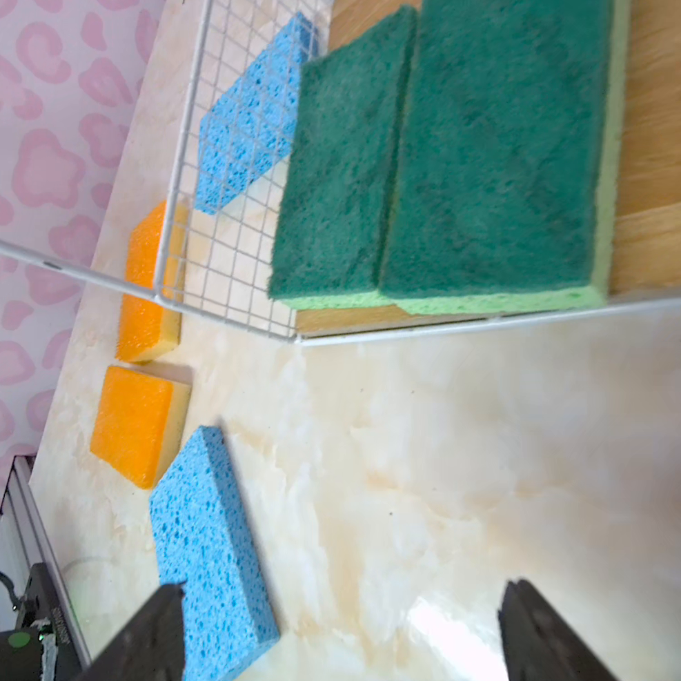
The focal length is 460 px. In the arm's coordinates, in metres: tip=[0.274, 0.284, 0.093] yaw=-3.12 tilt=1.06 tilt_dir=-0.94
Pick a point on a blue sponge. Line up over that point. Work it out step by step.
Blue sponge: at (216, 559)
Going straight down, the gripper lands at: (520, 571)
Error right in the picture: about -0.159 m
Error up in the picture: about -0.005 m (measured in the arm's xy plane; from this camera angle, the point appears above the landing spot)
Picture right, in the arm's axes = (cos(yaw), sin(yaw)) = (cos(-3.12), sin(-3.12)) = (-1.000, -0.022)
Picture up, in the arm's axes = (-sin(yaw), cos(yaw)) = (0.022, -1.000)
Move = error right * picture right + error up * picture up = -0.159 * (-1.000, -0.022) + (-0.005) * (0.022, -1.000) = (0.159, 0.008) m
Target = tip + move = (0.274, 0.284) + (0.159, 0.008) = (0.433, 0.292) m
Distance to move = sqrt(0.159^2 + 0.008^2) = 0.159 m
Lined up before moving (within 0.02 m)? 0.159 >= 0.02, so no
